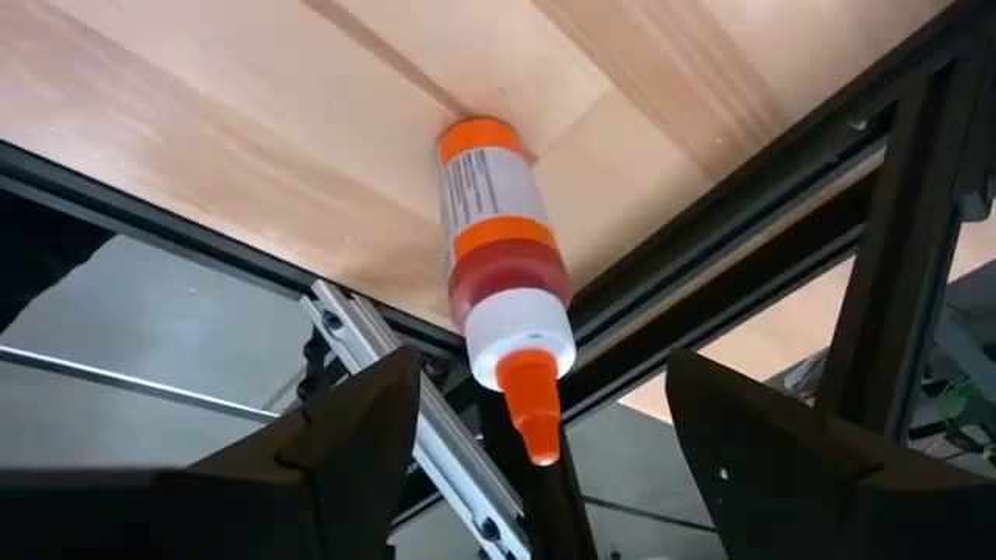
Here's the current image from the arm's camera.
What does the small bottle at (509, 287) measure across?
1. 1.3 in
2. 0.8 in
1
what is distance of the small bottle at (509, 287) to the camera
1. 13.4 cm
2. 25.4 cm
1
